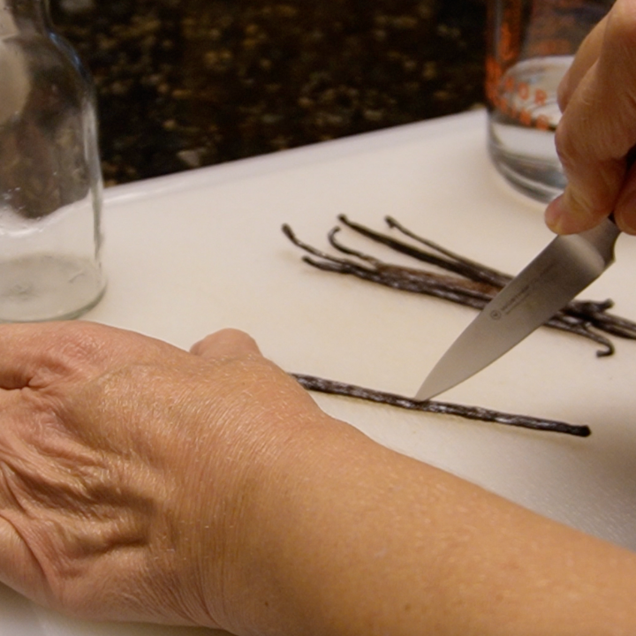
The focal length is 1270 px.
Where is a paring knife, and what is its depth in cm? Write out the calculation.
Pixel: (525, 304)
Edges: (417, 397), (615, 226)
Size in pixels = √((615 − 417)² + (397 − 226)²) = 262 px
Real size ≈ 9.0 cm
Distance = focal length × real size ÷ size in pixels = 1270 × 9.0 ÷ 262 = 43.6 cm
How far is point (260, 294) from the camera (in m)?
0.511
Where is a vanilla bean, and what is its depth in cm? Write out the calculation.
Pixel: (437, 405)
Edges: (291, 374), (588, 432)
Size in pixels = √((588 − 291)² + (432 − 374)²) = 303 px
Real size ≈ 10.7 cm
Distance = focal length × real size ÷ size in pixels = 1270 × 10.7 ÷ 303 = 44.8 cm
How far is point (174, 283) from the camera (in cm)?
51.5
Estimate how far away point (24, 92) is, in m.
0.470
